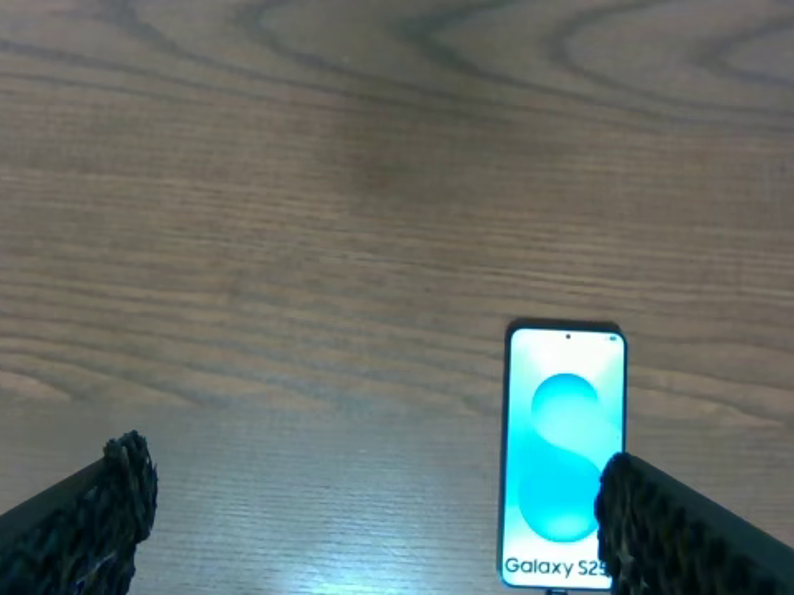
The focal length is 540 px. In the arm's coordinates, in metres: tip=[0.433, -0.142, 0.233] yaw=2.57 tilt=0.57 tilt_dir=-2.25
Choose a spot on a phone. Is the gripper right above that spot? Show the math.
Phone: pixel (561, 458)
Where the gripper would land: (347, 396)
Gap right in the image ~ 0.130 m
Gap up in the image ~ -0.036 m
Image right, in the arm's axes = (cos(yaw), sin(yaw)) = (cos(2.57), sin(2.57)) = (-0.841, 0.541)
Image up, in the arm's axes = (-sin(yaw), cos(yaw)) = (-0.541, -0.841)
Move = gap right * image right + gap up * image up = 0.130 * (-0.841, 0.541) + (-0.036) * (-0.541, -0.841) = (-0.090, 0.101) m
Target = tip + move = (0.433, -0.142) + (-0.090, 0.101) = (0.343, -0.041) m
Length of the move = sqrt((-0.090)**2 + 0.101**2) = 0.135 m
Lined up (within 0.02 m)? 0.135 >= 0.02, so no
